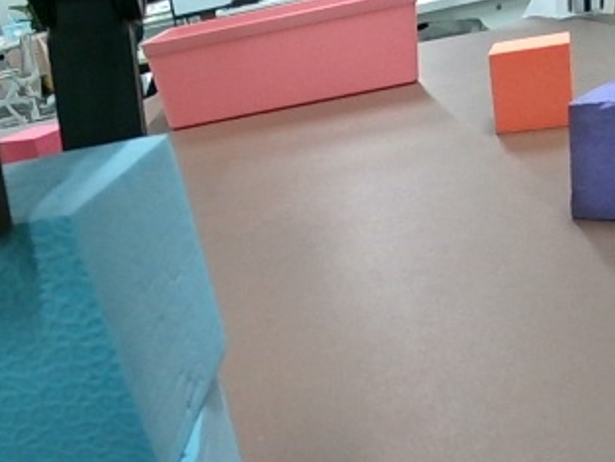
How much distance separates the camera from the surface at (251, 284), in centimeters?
~41.2 centimetres

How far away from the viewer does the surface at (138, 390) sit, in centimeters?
~14.2 centimetres

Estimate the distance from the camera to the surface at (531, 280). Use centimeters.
~35.3 centimetres

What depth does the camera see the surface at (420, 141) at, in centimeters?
~65.0 centimetres

